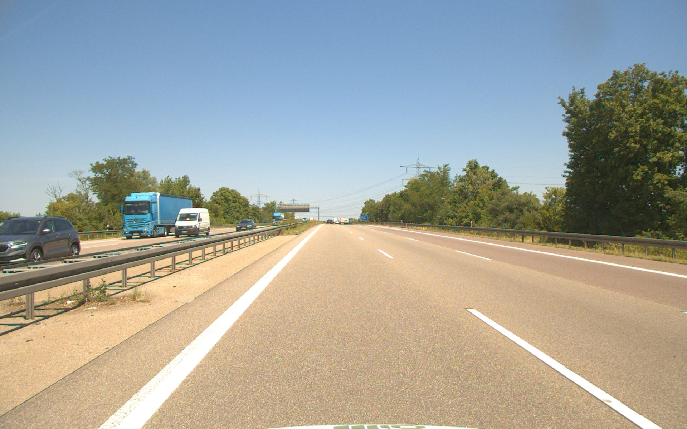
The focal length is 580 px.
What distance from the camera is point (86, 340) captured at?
7027 mm

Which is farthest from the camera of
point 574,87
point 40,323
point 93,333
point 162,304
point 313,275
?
point 574,87

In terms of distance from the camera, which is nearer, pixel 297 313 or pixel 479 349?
pixel 479 349

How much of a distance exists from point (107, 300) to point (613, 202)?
33.5 metres

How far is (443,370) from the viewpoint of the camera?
5.79 meters

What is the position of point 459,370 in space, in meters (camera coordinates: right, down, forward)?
(1.11, 1.53, 5.80)

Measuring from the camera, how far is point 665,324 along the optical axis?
8.66 meters

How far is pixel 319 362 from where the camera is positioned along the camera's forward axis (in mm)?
6079

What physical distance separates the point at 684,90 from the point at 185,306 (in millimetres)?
34960

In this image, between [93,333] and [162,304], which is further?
[162,304]

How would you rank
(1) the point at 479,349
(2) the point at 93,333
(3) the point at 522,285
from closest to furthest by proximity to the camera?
(1) the point at 479,349
(2) the point at 93,333
(3) the point at 522,285

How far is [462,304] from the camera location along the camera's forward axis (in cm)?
1023

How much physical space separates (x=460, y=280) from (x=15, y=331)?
9903 millimetres

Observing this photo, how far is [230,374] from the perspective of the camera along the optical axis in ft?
18.3

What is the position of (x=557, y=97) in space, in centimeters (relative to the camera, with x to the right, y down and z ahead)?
(1354, -707, 3753)

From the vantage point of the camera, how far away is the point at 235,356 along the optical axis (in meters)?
6.29

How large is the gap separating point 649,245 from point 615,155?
334 inches

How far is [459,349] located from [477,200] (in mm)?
68298

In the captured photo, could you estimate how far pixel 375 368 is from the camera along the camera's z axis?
587 cm

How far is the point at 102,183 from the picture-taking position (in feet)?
254

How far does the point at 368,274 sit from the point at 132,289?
6052mm

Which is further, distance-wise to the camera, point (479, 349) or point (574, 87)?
point (574, 87)

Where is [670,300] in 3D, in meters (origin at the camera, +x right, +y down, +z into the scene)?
(6.20, 1.65, 11.14)
